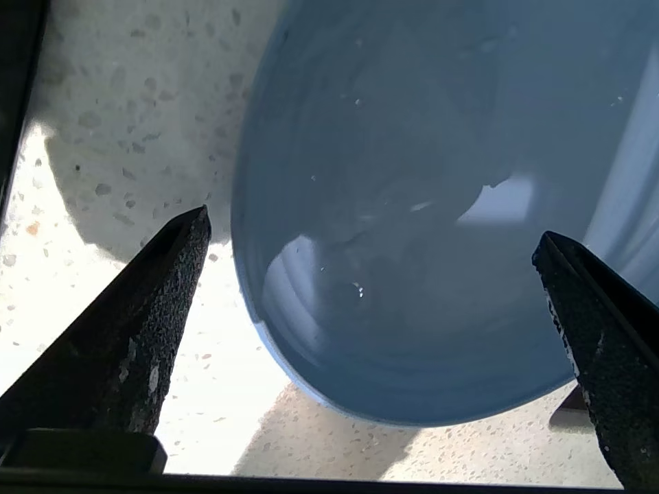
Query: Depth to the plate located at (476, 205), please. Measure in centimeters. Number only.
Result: 15.3
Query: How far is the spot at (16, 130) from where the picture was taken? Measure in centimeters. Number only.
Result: 9.9
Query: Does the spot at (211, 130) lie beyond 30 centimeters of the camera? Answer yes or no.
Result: no
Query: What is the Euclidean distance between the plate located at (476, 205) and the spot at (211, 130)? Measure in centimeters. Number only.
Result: 9.0
